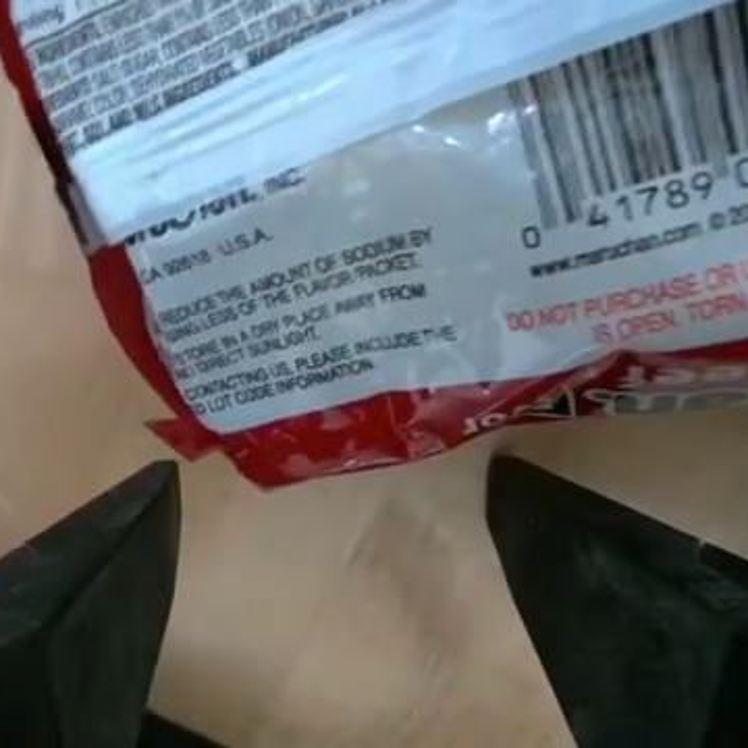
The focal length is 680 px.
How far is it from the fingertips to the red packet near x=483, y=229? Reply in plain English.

Distance from the claw tips to the red packet near x=483, y=229 is estimated at 5.7 cm.

